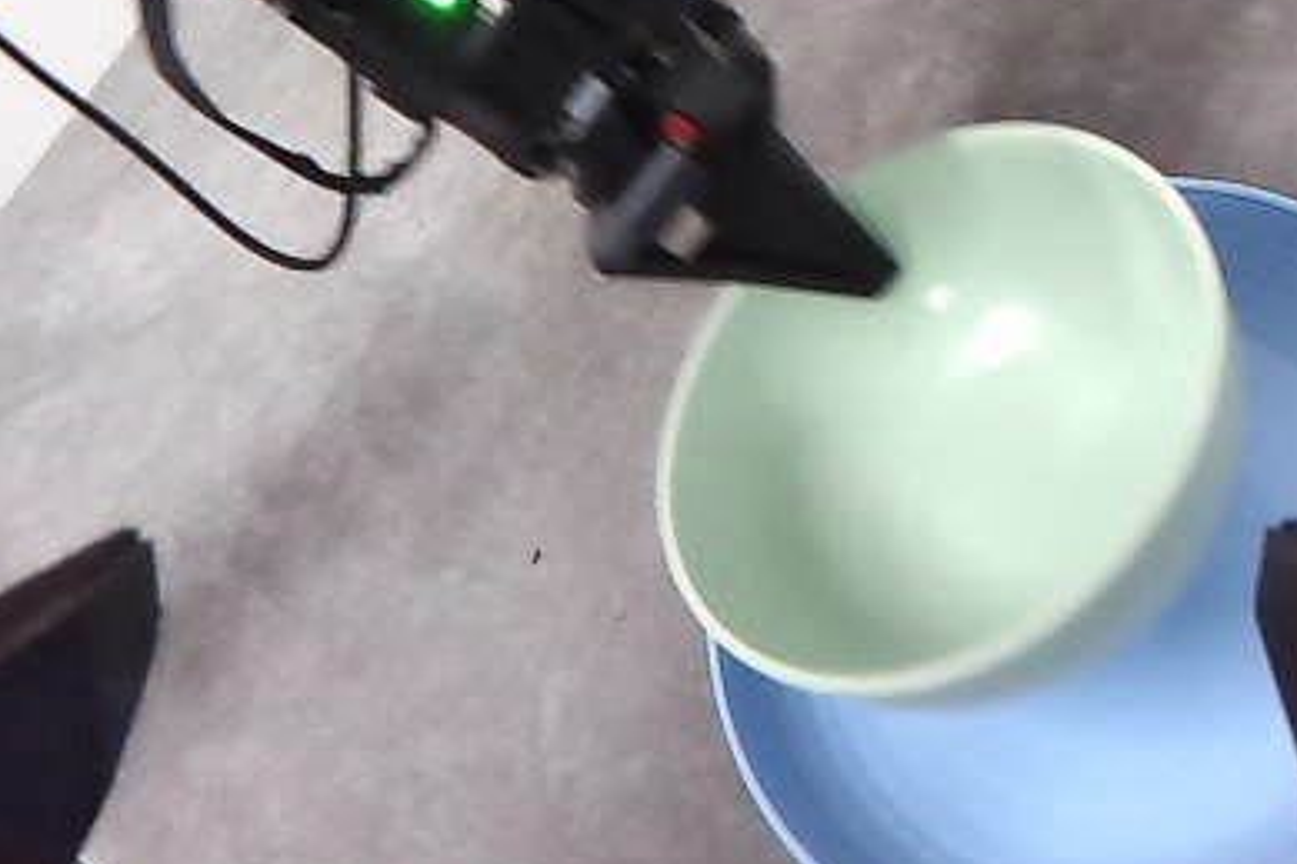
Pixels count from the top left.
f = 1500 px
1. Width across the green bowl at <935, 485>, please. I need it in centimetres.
13.5 cm
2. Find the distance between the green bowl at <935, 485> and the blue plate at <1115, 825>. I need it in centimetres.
8.6 cm
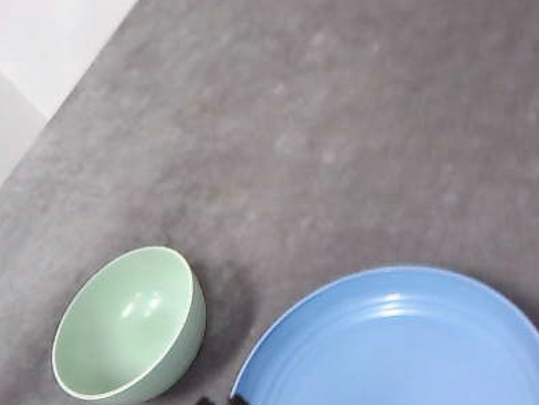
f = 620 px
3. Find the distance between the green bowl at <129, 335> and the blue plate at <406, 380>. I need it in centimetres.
25.0 cm
